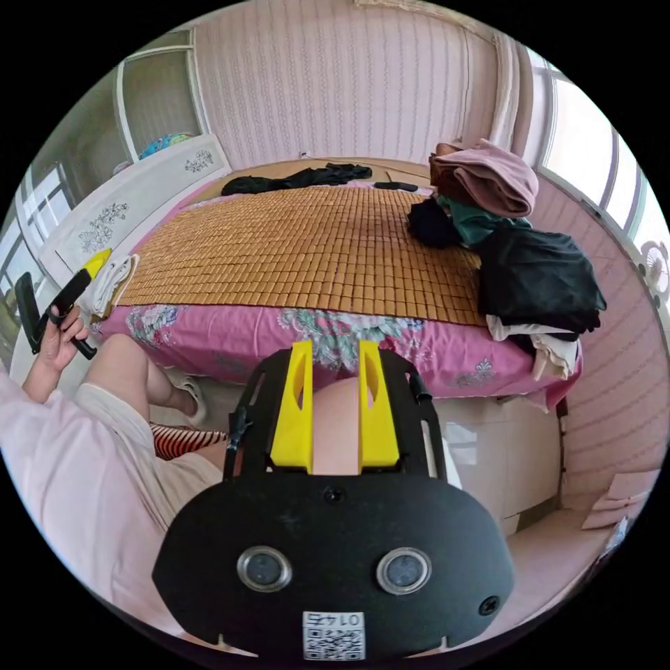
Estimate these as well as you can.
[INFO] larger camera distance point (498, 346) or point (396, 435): Point (498, 346).
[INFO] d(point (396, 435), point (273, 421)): 4.7 centimeters.
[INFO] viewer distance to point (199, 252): 61.8 centimeters.
